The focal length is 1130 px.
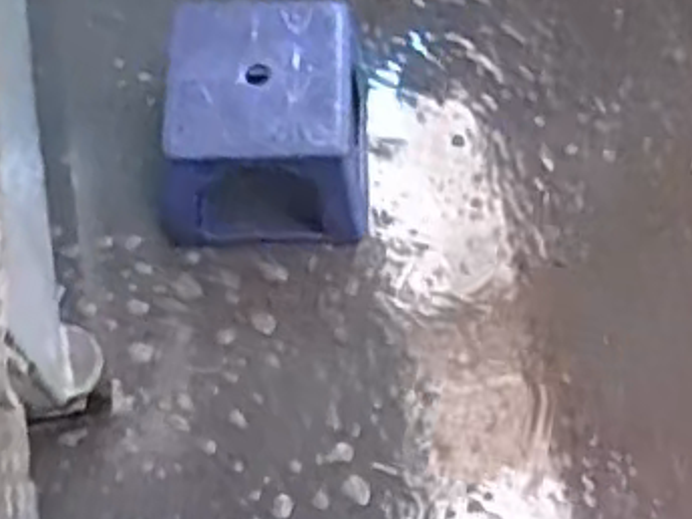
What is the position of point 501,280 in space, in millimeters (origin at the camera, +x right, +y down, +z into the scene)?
(193, 26, 1426)

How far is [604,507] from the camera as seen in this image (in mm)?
1318

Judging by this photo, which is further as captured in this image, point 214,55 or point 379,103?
point 379,103

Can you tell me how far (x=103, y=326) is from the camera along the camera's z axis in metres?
1.391

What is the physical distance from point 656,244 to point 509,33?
34.9 centimetres

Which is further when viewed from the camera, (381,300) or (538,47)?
(538,47)

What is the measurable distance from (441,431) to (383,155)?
1.176ft

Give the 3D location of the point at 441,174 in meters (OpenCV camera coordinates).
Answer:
(0.121, -0.110, 1.469)

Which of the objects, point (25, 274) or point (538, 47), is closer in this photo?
point (25, 274)

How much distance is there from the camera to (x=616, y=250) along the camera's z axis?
147.2cm

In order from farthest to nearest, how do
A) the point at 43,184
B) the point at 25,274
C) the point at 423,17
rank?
the point at 423,17, the point at 43,184, the point at 25,274

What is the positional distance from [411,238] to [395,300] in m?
0.087

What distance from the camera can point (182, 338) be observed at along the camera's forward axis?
4.557 feet

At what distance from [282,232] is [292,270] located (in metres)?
0.050

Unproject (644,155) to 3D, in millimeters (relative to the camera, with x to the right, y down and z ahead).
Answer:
(391, -136, 1526)

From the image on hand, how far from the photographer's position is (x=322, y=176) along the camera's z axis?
1320 millimetres

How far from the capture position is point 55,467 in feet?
4.265

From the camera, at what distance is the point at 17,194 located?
1388 millimetres

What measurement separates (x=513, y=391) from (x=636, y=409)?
147 mm

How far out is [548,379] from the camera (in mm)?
1378

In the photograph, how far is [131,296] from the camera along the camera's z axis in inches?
55.30

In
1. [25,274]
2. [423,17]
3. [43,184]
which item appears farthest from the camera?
[423,17]

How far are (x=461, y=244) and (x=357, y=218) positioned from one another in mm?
146
